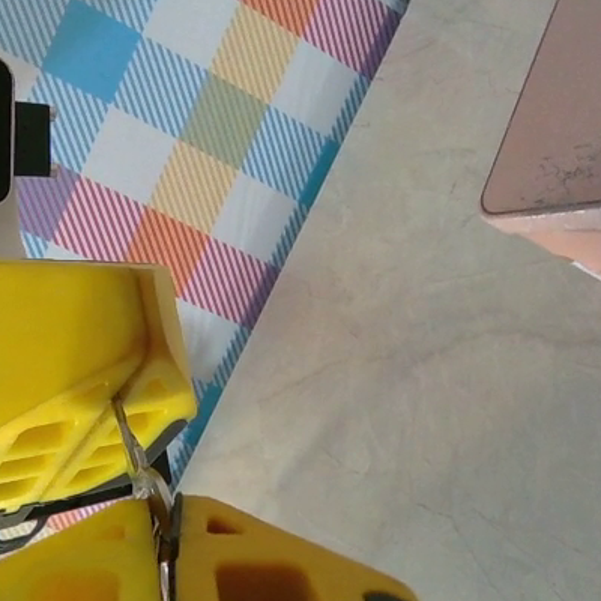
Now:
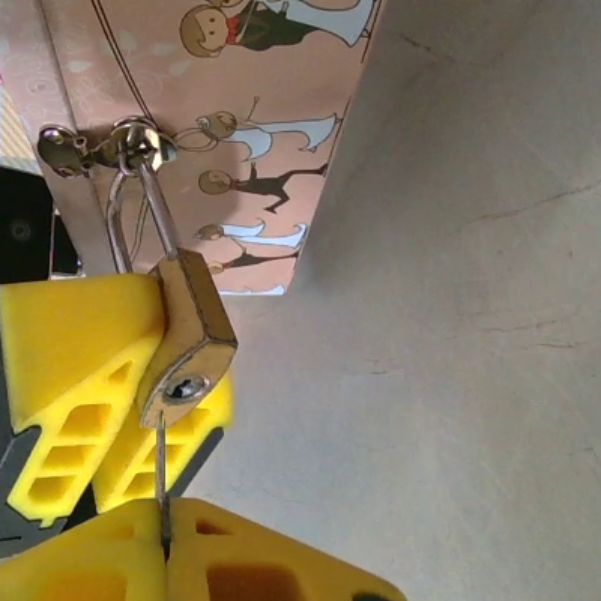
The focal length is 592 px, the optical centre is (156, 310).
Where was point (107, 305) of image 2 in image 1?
moved
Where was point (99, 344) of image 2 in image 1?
moved
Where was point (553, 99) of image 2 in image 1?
out of view
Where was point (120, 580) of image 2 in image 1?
on the gripper
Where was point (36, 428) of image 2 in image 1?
moved
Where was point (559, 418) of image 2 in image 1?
out of view
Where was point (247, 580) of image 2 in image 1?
on the gripper
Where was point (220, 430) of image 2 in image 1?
moved
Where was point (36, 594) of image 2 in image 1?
on the gripper
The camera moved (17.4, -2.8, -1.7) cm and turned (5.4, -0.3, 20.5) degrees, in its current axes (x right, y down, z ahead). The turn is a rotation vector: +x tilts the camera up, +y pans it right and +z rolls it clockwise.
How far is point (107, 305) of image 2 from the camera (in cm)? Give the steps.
Same point in image 1: it moved, so can't triangulate
Depth by eye ≈ 12.4 cm
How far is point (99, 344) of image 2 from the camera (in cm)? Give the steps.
Same point in image 1: it moved, so can't triangulate
Depth by eye ≈ 12.0 cm
